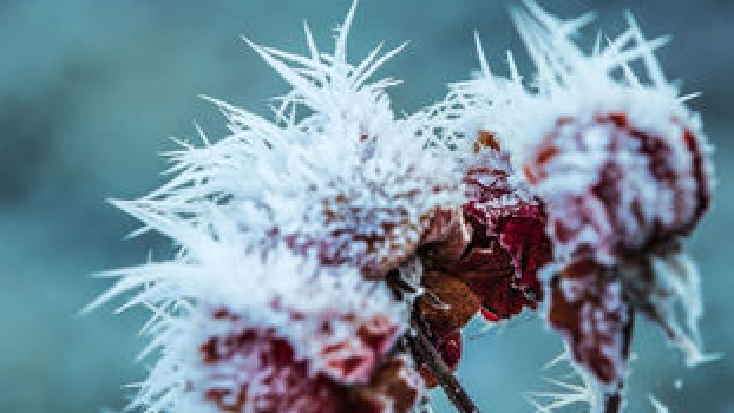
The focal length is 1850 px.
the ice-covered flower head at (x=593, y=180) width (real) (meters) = 0.04
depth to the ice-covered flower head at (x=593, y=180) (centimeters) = 27
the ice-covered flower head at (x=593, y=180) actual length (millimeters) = 58
